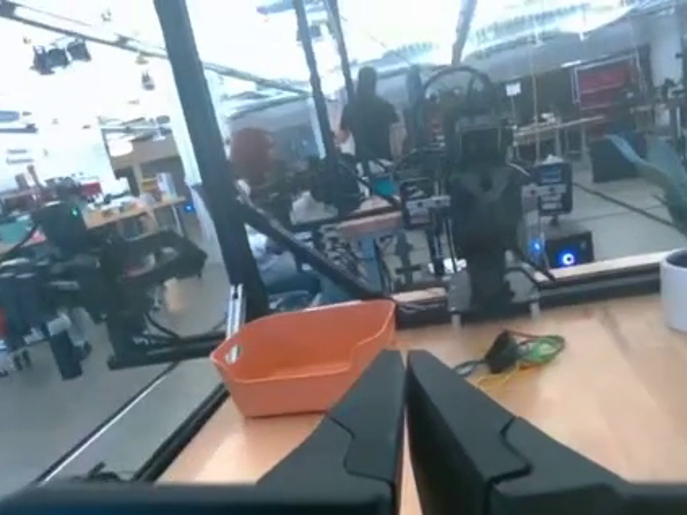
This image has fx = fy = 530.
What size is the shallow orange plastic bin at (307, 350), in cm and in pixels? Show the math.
True span ≈ 18.7 cm
Edges: (221, 376), (387, 348)
Span in the image = √((387 − 221)² + (376 − 348)²) = 168 px
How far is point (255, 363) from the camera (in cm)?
68.1
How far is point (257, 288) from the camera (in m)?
0.816
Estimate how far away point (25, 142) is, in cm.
424.8
